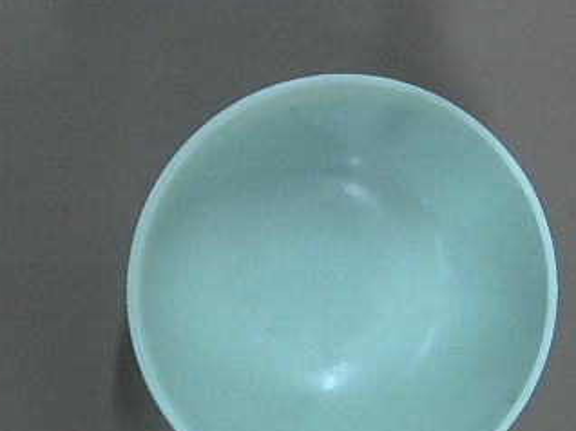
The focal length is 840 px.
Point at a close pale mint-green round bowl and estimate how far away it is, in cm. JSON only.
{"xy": [343, 279], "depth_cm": 31.3}
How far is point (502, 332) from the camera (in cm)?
28.0
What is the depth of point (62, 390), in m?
0.310
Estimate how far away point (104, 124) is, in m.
0.311
